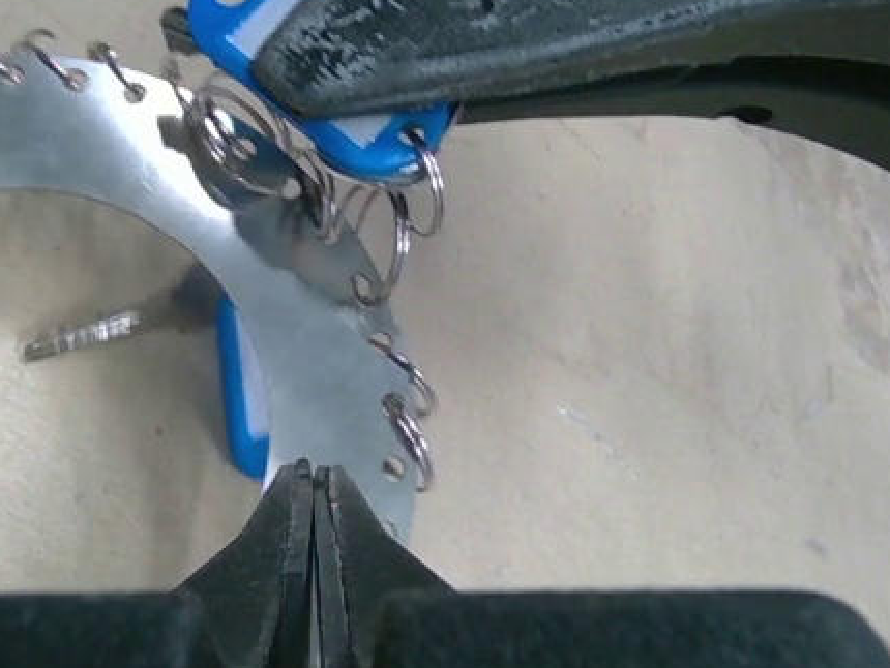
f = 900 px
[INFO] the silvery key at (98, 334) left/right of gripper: Left
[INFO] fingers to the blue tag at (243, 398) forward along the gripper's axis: 0.034m
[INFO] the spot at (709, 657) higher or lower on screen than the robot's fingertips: Lower
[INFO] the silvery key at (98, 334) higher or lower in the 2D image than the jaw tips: Higher
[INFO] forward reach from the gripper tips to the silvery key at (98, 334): 0.045m
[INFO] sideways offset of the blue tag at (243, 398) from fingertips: Left 0.015m
